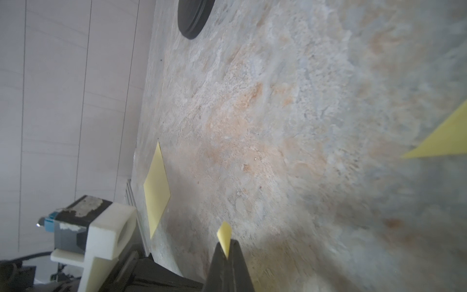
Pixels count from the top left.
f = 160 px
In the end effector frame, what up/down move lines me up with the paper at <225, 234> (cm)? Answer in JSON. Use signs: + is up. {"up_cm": 0.7}
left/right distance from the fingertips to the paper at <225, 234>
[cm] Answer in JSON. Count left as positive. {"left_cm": 0.1}
